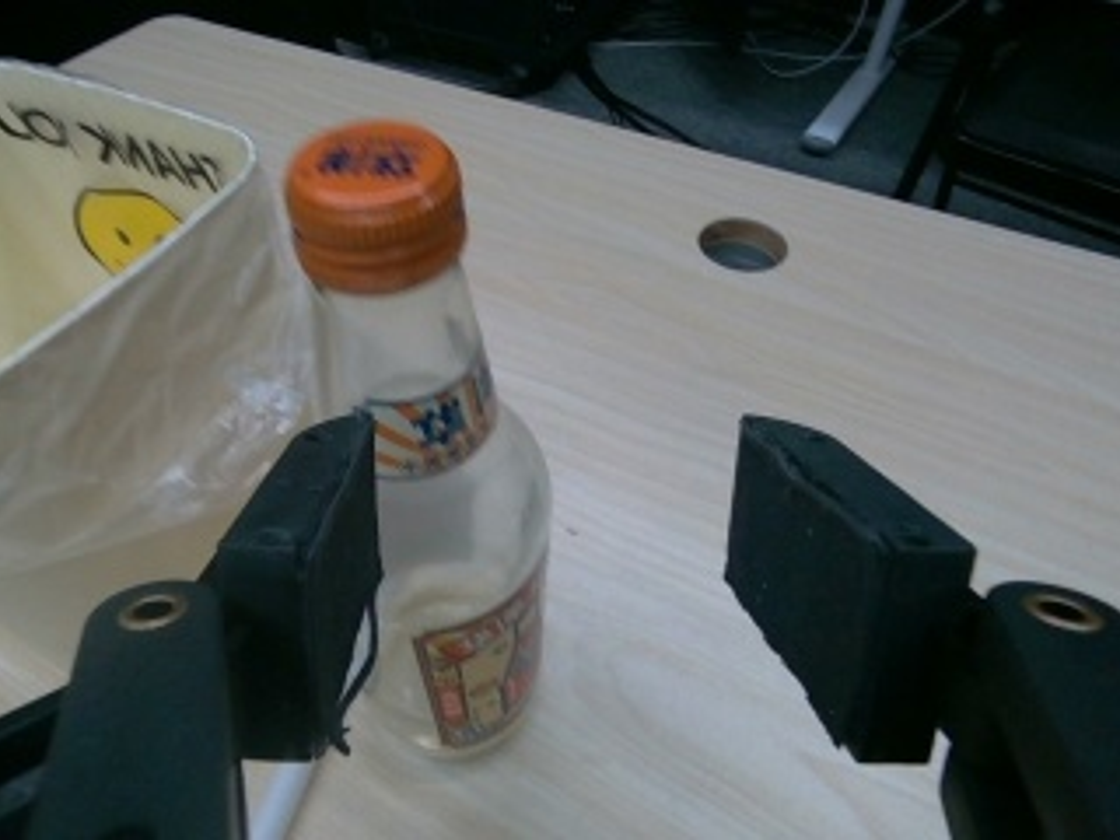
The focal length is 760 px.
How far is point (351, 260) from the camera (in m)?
0.115
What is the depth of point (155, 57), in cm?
60.1
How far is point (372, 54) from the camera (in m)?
1.854
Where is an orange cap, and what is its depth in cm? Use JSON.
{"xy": [372, 190], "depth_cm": 11.0}
